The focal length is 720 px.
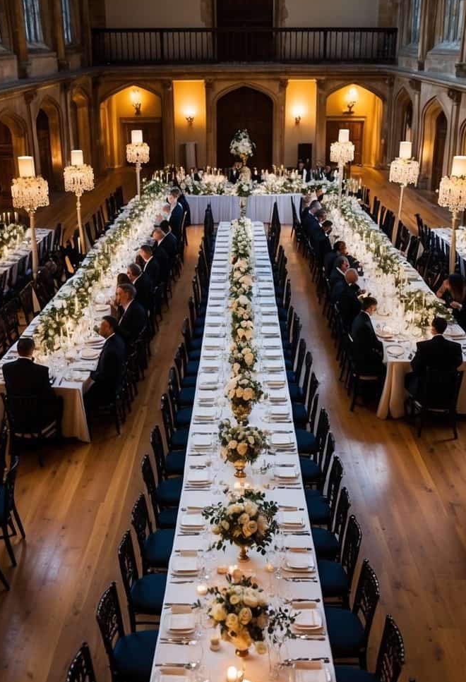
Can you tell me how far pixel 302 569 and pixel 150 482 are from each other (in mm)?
1701

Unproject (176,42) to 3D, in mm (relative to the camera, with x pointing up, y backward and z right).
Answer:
(10322, -24533, -1941)

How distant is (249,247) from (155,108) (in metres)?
16.5

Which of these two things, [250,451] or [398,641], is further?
[250,451]

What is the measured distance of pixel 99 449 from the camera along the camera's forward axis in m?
8.30

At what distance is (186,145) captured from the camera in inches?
971

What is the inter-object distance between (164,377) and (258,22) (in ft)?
62.7

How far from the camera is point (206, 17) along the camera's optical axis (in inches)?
971

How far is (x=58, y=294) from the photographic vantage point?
1031 cm

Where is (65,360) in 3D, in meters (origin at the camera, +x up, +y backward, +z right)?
(-0.22, -8.50, -1.97)

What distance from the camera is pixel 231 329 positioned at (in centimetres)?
830

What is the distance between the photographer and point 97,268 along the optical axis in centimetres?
1083

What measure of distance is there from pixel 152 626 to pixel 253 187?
13473 mm

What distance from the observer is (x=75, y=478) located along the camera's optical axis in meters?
7.74

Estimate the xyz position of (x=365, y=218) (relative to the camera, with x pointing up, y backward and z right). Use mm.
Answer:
(2454, -14375, 2658)

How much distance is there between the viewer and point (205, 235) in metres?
14.4

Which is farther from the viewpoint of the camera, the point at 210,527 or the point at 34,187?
the point at 34,187

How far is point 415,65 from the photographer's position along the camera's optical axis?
2138 centimetres

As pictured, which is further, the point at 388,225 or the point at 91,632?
the point at 388,225

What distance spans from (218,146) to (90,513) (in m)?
20.4

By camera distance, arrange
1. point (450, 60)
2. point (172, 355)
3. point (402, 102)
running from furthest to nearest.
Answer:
point (402, 102) > point (450, 60) > point (172, 355)

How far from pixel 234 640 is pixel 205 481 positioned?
1980 millimetres

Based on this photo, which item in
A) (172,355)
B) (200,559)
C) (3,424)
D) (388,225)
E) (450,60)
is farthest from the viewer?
(450,60)
